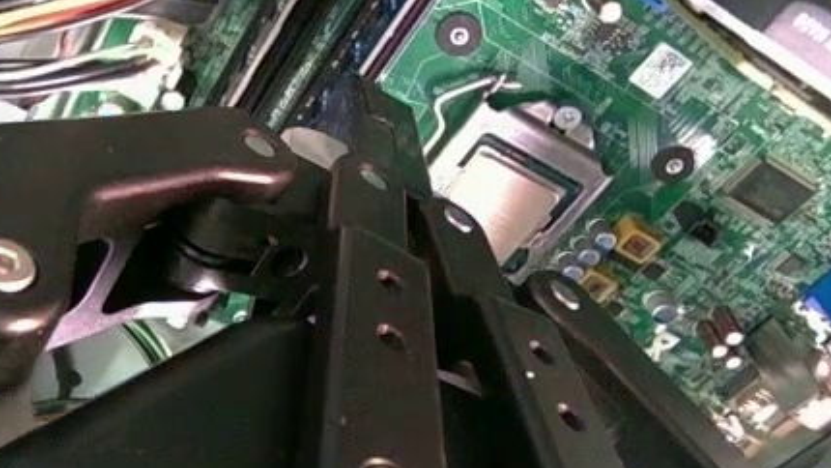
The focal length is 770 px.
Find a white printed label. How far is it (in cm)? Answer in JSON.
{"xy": [665, 66], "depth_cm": 20.1}
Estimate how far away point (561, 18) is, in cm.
19.6
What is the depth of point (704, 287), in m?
0.240
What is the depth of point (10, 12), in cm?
14.8
